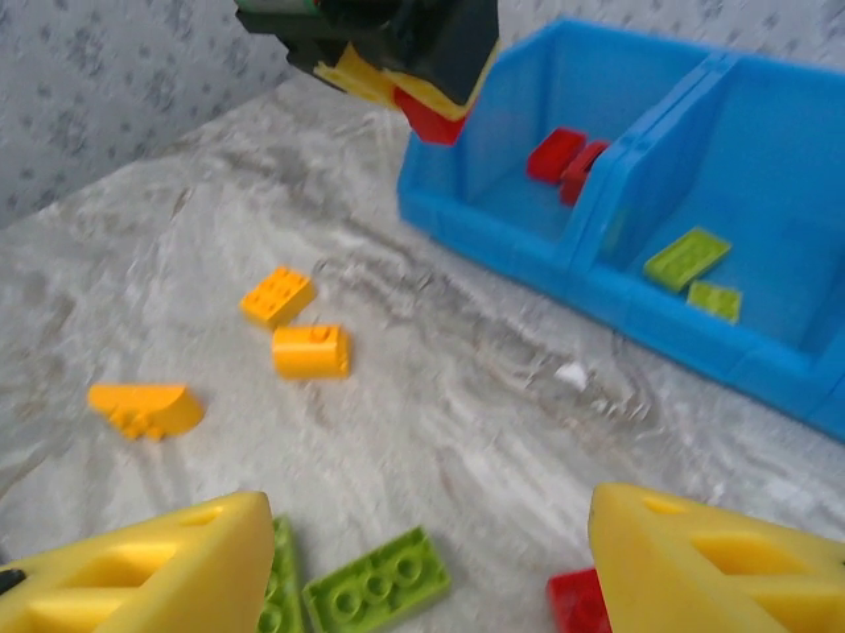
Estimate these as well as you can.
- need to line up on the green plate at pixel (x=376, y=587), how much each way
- Left by 2.4 centimetres, down by 15.1 centimetres.
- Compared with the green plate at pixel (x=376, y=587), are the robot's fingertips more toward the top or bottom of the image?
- Top.
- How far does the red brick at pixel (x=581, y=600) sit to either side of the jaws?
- Right by 7.1 centimetres.
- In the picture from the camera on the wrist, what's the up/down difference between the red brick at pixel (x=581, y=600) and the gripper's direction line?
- Down by 14.5 centimetres.
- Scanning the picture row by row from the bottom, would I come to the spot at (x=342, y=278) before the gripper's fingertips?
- No.
